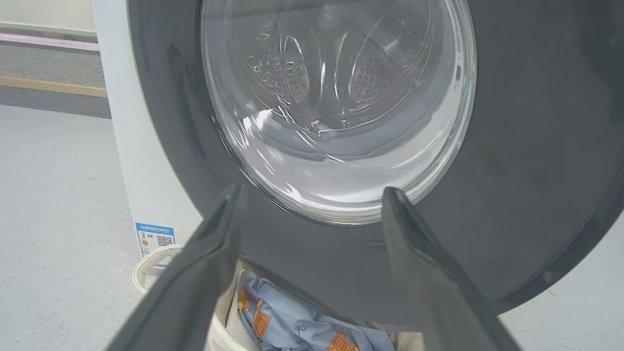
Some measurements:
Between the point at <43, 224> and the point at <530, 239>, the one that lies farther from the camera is the point at <43, 224>.
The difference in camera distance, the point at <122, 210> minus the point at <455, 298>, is 0.788 m.
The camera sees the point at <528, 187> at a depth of 0.218 m.
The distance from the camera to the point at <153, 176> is 0.556 m.
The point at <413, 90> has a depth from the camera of 0.461 m.
